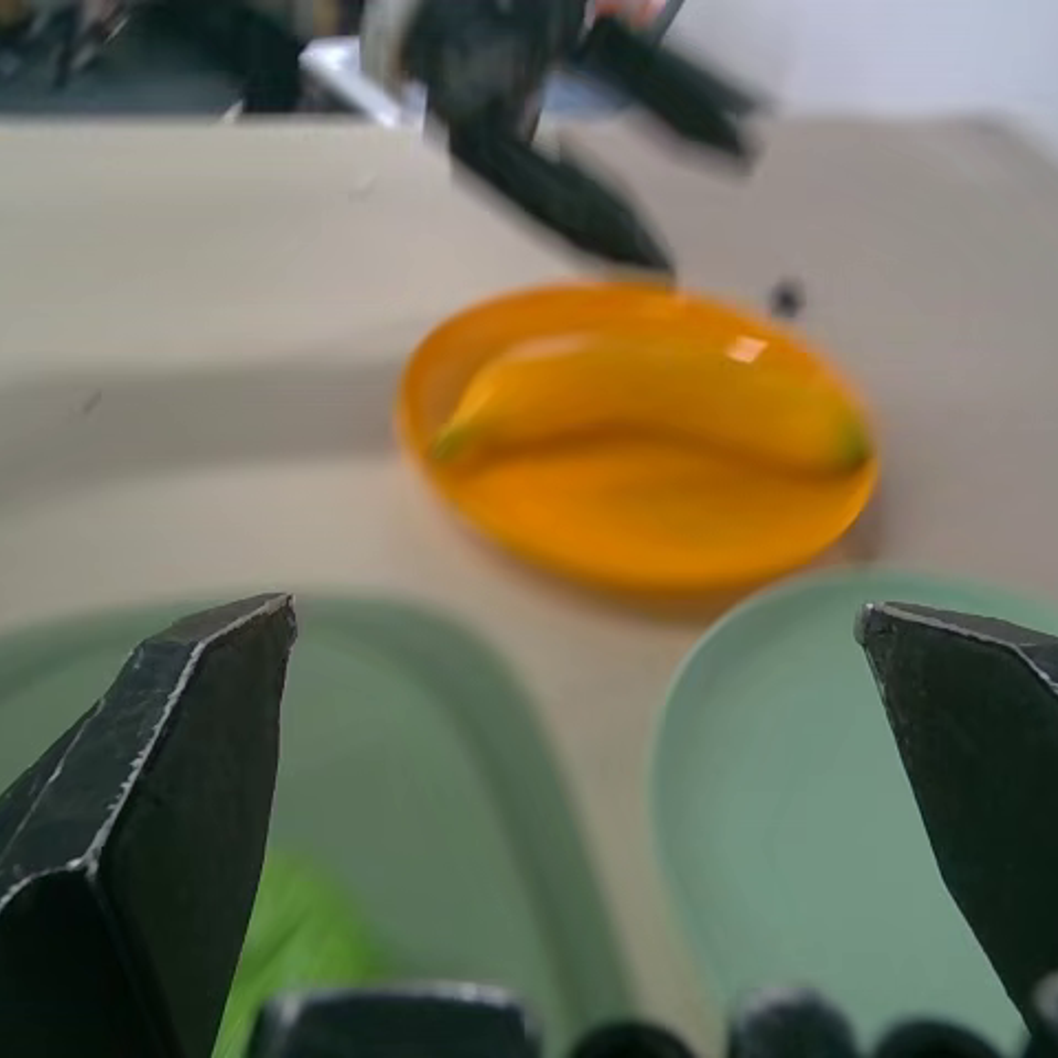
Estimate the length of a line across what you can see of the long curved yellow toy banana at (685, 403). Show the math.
Real size ~ 16.5 cm
Edge pixels: (463, 396), (855, 410)
Apparent size = sqrt((855 - 463)**2 + (410 - 396)**2) = 392 px
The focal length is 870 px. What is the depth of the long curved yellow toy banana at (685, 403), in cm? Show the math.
Depth = focal length * real size / apparent size = 870 * 16.5 / 392 = 36.6 cm
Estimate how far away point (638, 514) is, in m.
0.332
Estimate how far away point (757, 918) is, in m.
0.219
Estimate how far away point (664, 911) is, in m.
0.223
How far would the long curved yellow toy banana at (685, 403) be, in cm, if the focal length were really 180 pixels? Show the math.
Depth = focal length * real size / apparent size = 180 * 16.5 / 392 = 7.6 cm
